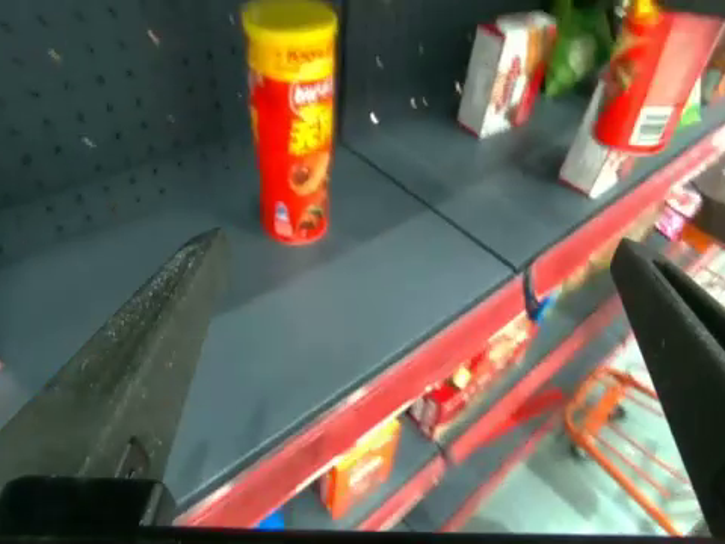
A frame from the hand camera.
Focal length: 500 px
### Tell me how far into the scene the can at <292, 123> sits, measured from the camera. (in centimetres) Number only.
41.0

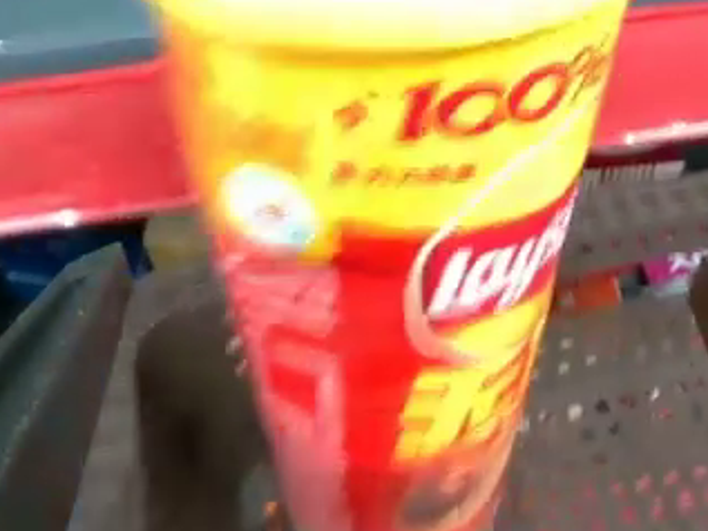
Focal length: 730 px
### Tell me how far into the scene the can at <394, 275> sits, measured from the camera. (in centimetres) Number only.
10.9

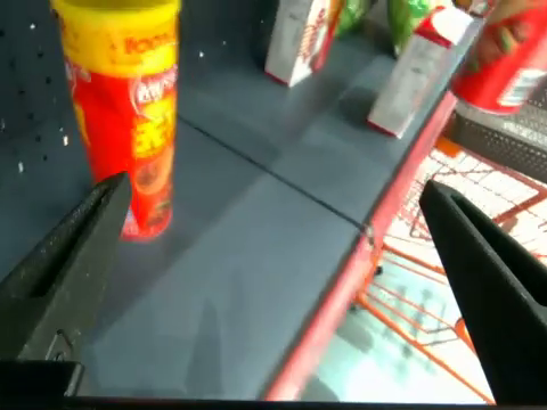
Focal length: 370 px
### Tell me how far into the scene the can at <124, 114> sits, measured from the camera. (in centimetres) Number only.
24.2

